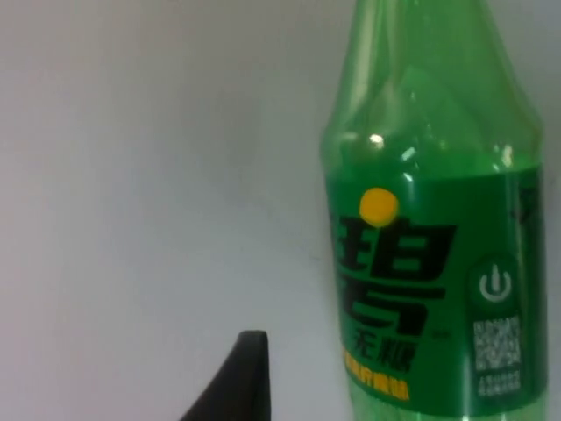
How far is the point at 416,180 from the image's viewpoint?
0.438 feet

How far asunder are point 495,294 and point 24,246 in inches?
6.09

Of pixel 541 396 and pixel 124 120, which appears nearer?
pixel 541 396

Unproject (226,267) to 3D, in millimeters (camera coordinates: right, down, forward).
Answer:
(-20, 17, 191)

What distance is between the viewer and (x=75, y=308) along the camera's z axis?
194mm

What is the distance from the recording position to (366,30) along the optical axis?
0.580ft

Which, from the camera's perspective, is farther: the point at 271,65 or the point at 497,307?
the point at 271,65

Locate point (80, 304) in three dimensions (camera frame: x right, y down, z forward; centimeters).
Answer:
(-7.3, 3.0, 19.4)

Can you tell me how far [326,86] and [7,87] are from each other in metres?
0.107

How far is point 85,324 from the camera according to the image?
195mm

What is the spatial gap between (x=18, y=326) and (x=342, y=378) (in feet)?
0.390

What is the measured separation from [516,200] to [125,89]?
0.414 ft

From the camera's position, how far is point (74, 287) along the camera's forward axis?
19.3cm

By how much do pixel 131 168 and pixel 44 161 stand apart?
0.097 ft

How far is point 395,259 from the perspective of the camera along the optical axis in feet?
0.457

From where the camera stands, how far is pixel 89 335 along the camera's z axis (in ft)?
0.644

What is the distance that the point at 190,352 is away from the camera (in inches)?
7.76

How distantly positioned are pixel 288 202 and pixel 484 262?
0.243 ft

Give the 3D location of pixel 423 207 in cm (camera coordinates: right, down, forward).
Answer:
(3.5, -0.3, 13.4)

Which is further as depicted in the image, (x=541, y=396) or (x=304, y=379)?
(x=304, y=379)

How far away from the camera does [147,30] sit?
178mm
